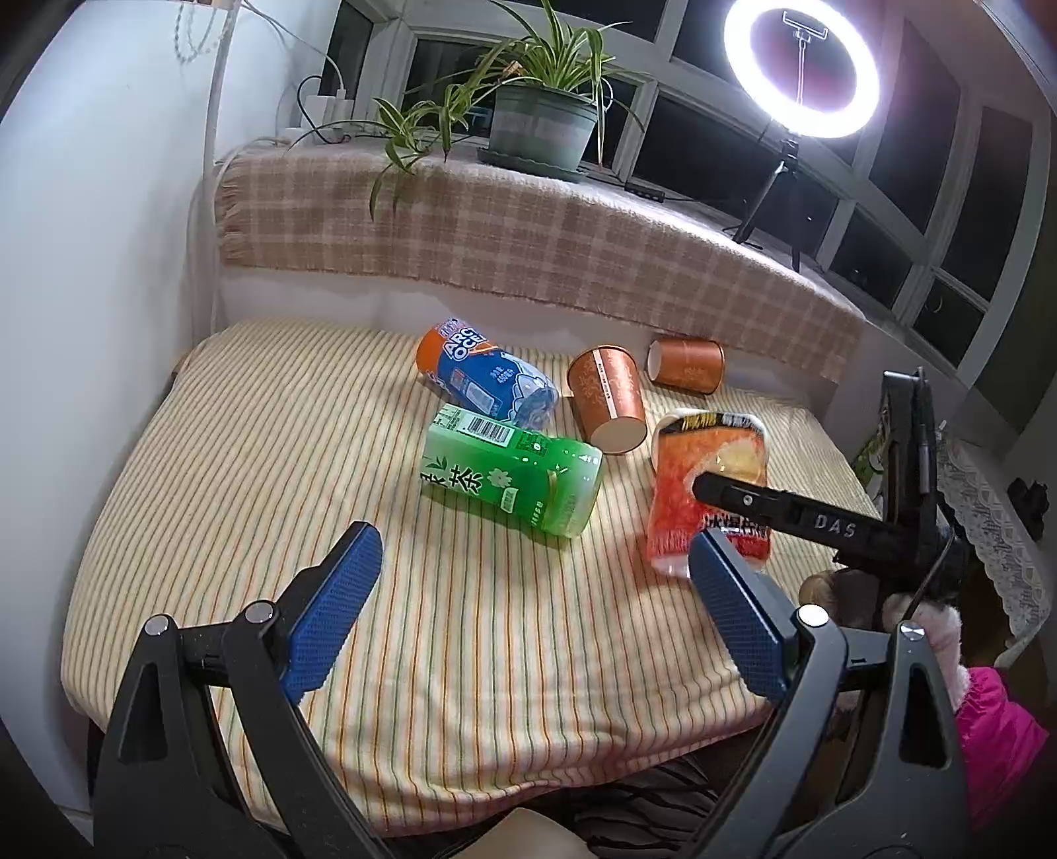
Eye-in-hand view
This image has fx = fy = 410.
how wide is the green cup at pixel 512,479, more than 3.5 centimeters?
Yes.
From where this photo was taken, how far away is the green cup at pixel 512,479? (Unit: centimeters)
26.0 centimeters.
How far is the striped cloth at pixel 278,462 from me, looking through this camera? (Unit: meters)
0.272 meters.
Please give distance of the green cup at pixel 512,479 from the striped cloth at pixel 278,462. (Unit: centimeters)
18.4 centimeters.
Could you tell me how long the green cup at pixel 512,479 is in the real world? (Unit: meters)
0.118 meters.
